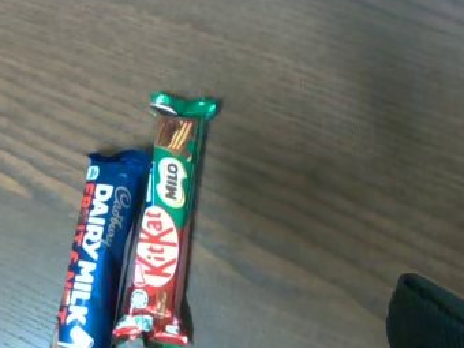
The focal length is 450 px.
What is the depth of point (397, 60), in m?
0.283
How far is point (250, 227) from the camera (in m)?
0.255
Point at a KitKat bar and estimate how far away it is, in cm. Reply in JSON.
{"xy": [148, 321], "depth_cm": 22.7}
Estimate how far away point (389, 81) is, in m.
0.279
